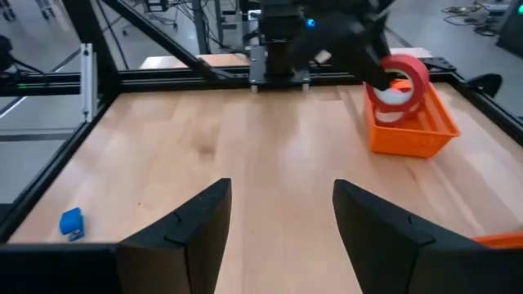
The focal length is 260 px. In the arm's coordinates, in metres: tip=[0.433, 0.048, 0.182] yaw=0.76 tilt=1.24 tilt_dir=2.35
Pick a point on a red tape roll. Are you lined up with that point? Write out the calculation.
Red tape roll: at (391, 100)
Spot straight below the gripper: below the picture
Gap right in the picture ~ 0.178 m
Gap up in the picture ~ 0.278 m
Picture right, in the arm's axes = (cos(yaw), sin(yaw)) = (cos(0.76), sin(0.76)) = (0.725, 0.689)
Picture up, in the arm's axes = (-sin(yaw), cos(yaw)) = (-0.689, 0.725)
Move = gap right * picture right + gap up * picture up = 0.178 * (0.725, 0.689) + 0.278 * (-0.689, 0.725) = (-0.062, 0.324) m
New position = tip + move = (0.433, 0.048) + (-0.062, 0.324) = (0.371, 0.372) m
Distance to move = sqrt((-0.062)**2 + 0.324**2) = 0.330 m
Lined up (within 0.02 m)? 0.330 >= 0.02, so no
